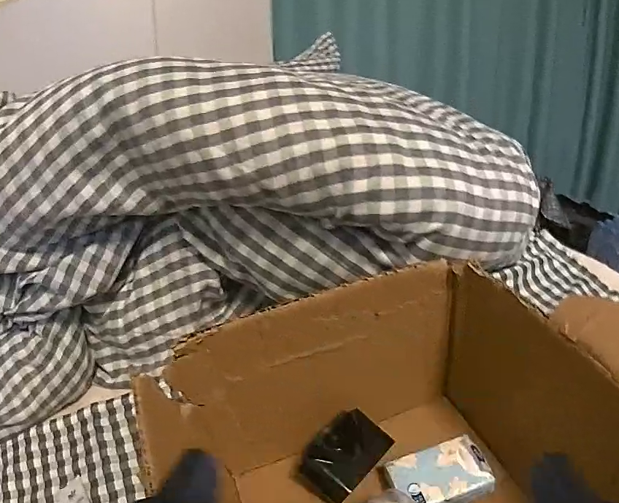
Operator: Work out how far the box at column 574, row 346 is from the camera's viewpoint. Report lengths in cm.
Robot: 22.7
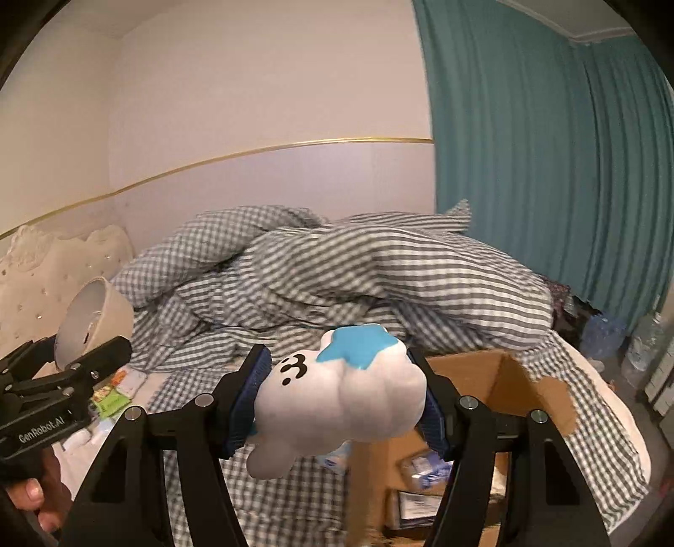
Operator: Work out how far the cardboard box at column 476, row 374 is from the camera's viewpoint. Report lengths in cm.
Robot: 38.4
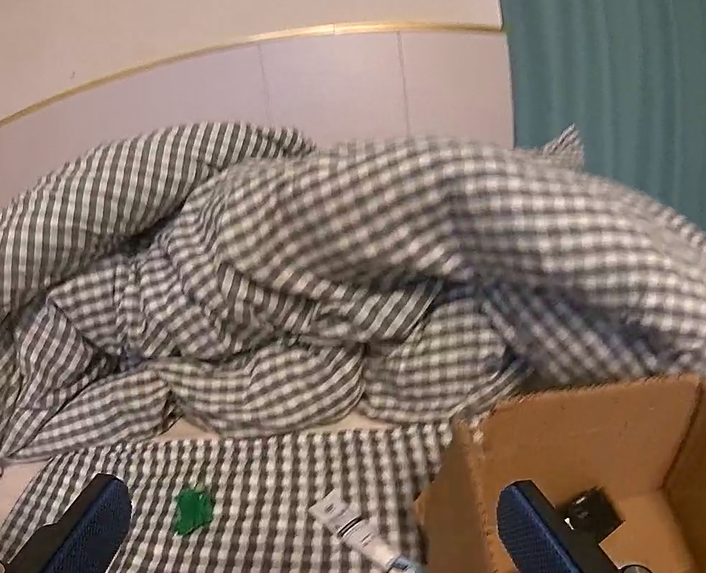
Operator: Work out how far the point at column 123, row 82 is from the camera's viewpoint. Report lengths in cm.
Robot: 111.4
